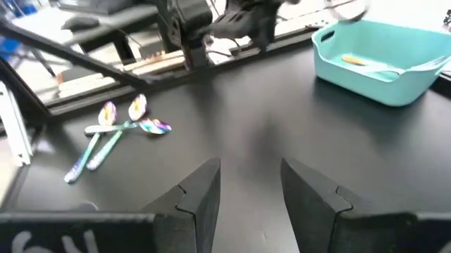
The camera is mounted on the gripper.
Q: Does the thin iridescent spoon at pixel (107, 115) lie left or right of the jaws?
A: left
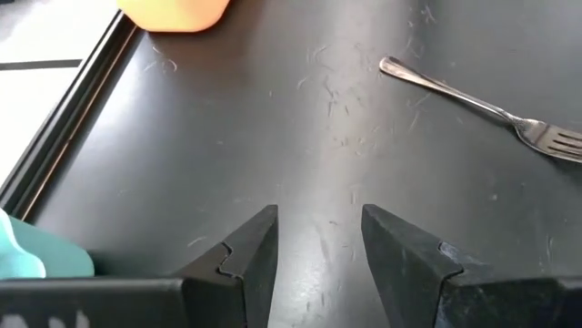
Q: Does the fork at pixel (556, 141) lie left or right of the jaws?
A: right
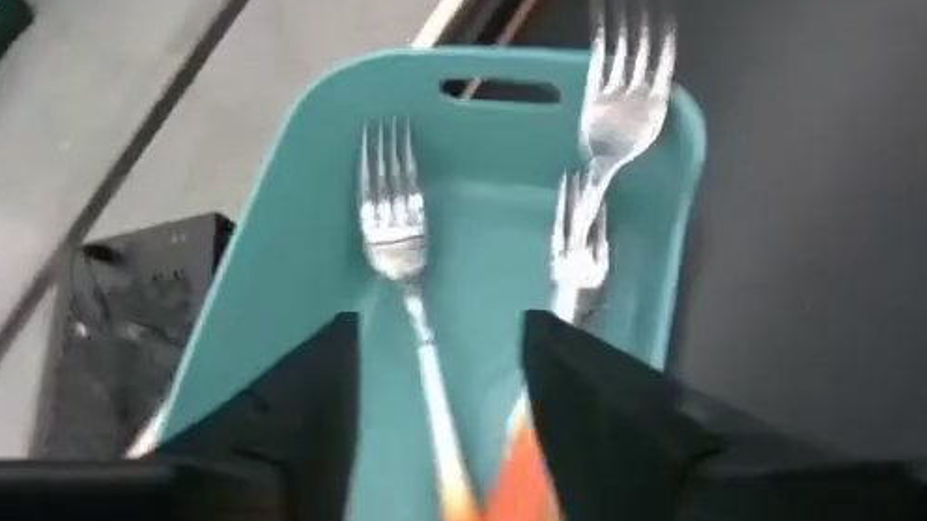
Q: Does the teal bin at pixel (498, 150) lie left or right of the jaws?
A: right
